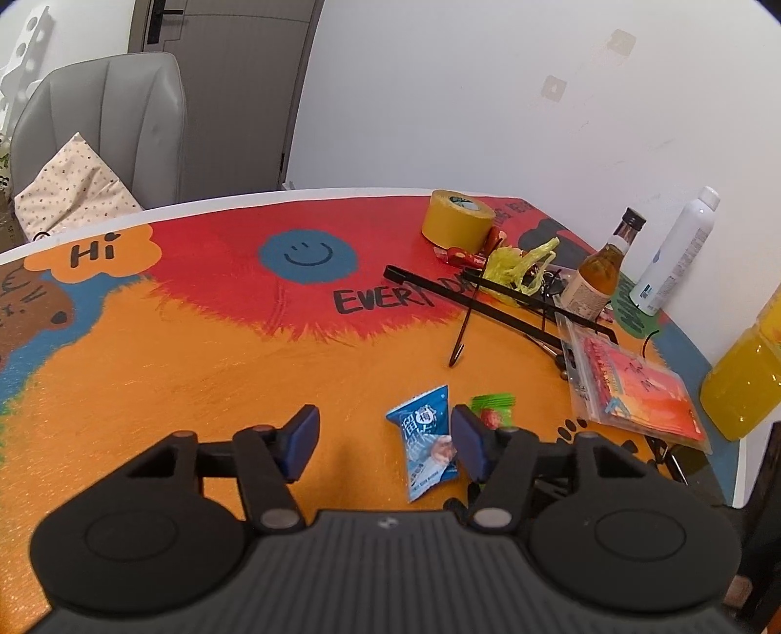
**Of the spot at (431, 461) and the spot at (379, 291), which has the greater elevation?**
The spot at (431, 461)

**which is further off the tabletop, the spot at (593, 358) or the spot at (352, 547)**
The spot at (352, 547)

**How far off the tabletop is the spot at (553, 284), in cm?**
1.8 cm

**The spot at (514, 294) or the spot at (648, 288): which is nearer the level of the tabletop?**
The spot at (514, 294)

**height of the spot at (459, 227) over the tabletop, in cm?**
3.4 cm

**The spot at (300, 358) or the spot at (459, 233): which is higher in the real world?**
The spot at (459, 233)

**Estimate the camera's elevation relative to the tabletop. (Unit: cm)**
19.5 cm

